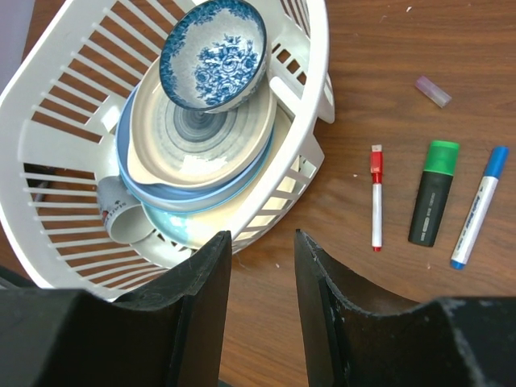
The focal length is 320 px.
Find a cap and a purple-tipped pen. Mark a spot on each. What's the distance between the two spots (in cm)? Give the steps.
Cap: at (443, 152), depth ≈ 30.8 cm
Purple-tipped pen: at (425, 85), depth ≈ 33.0 cm
Difference in the image plane ≈ 7.5 cm
Depth difference = 33.0 − 30.8 = 2.2 cm
Distance = √(difference in the image plane² + depth difference²) = √(7.5² + 2.2²) = 7.8 cm
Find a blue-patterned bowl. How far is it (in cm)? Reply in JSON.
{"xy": [214, 54], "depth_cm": 35.5}
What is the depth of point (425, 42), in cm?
34.0
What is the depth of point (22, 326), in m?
0.032
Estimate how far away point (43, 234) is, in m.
0.366
